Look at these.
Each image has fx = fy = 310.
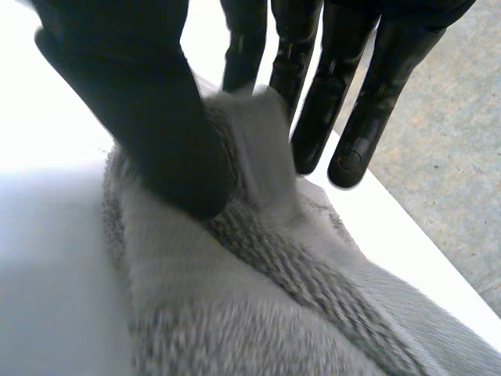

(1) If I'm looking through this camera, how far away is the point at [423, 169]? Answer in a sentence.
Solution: Seen from the camera, the point at [423, 169] lies at a depth of 0.614 meters.
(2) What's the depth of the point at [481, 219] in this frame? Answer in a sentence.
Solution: Seen from the camera, the point at [481, 219] lies at a depth of 0.529 meters.
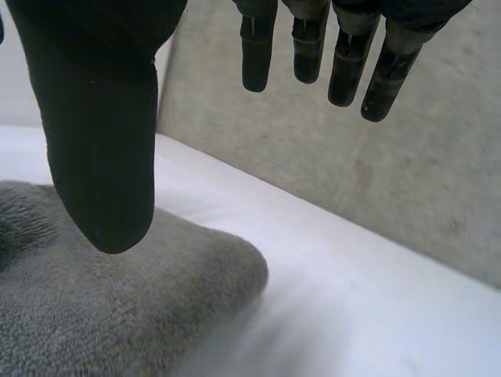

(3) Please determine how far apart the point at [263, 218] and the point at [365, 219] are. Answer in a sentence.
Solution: The point at [263, 218] and the point at [365, 219] are 0.232 meters apart.
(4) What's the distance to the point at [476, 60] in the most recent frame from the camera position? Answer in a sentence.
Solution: Seen from the camera, the point at [476, 60] in the most recent frame lies at a depth of 0.501 meters.
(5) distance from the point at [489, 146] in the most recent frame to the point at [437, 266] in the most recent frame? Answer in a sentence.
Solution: The actual distance between the point at [489, 146] in the most recent frame and the point at [437, 266] in the most recent frame is close to 0.219 meters.
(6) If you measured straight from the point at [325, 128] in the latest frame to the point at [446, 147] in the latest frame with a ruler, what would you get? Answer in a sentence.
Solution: Between the point at [325, 128] in the latest frame and the point at [446, 147] in the latest frame, the distance is 0.224 meters.
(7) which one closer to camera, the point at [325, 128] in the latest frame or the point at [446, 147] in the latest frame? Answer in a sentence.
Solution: Between the point at [325, 128] in the latest frame and the point at [446, 147] in the latest frame, the one closer to the camera is the point at [446, 147] in the latest frame.
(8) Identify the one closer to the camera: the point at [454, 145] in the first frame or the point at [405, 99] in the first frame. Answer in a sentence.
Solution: Weighing the point at [454, 145] in the first frame against the point at [405, 99] in the first frame for camera distance, the nearer is the point at [454, 145] in the first frame.
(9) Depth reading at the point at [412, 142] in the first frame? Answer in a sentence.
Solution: Measured from the camera, the point at [412, 142] in the first frame is 0.642 meters away.
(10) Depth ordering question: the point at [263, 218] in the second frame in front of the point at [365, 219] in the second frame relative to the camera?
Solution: yep
